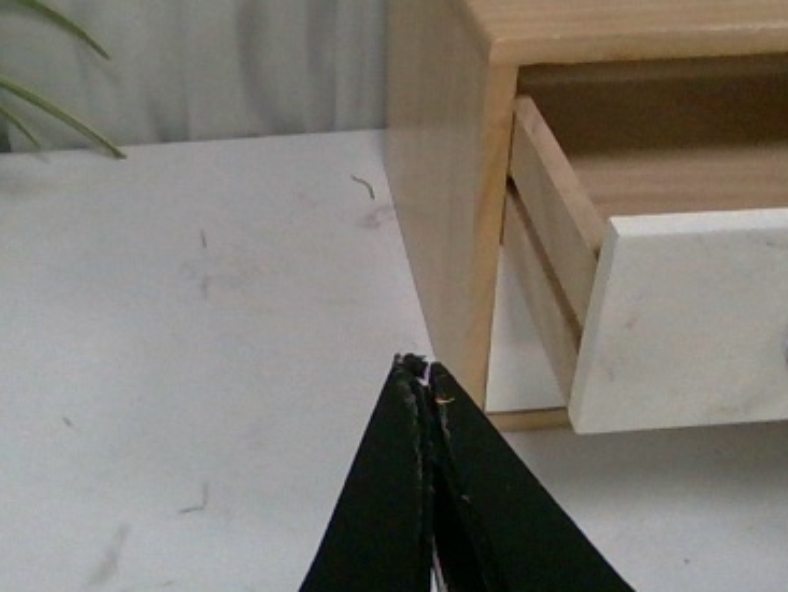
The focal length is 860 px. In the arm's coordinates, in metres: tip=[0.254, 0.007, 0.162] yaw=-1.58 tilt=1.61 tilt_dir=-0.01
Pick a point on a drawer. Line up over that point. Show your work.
Drawer: at (774, 311)
Going straight down, the gripper lands: below the picture
Gap right in the picture ~ 0.133 m
Gap up in the picture ~ 0.130 m
Picture right, in the arm's axes = (cos(yaw), sin(yaw)) = (cos(-1.58), sin(-1.58)) = (-0.009, -1.000)
Picture up, in the arm's axes = (-sin(yaw), cos(yaw)) = (1.000, -0.009)
Move = gap right * picture right + gap up * picture up = 0.133 * (-0.009, -1.000) + 0.130 * (1.000, -0.009) = (0.129, -0.134) m
New position = tip + move = (0.254, 0.007) + (0.129, -0.134) = (0.383, -0.127) m
Distance to move = sqrt(0.129**2 + (-0.134)**2) = 0.186 m
Lined up already (within 0.02 m)? 0.186 >= 0.02, so no
